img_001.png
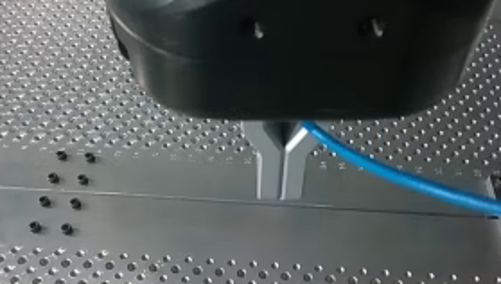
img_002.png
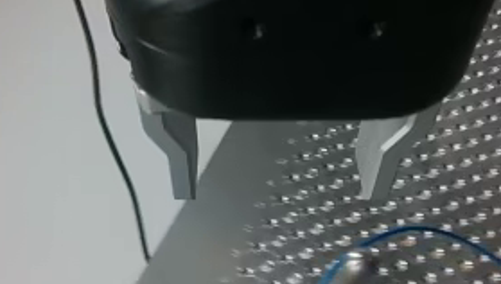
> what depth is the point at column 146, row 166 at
~391 mm.
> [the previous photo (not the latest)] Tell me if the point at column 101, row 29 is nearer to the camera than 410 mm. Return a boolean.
False
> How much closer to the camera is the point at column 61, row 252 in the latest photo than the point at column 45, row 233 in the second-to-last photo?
158 mm.
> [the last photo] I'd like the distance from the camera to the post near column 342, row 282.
~348 mm.
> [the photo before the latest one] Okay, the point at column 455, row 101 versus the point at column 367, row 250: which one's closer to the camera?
The point at column 367, row 250.
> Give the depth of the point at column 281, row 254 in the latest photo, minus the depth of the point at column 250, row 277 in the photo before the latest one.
-124 mm.
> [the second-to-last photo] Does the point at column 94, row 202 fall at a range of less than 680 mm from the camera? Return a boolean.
True
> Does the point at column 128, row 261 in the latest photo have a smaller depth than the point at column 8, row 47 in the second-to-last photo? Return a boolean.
True
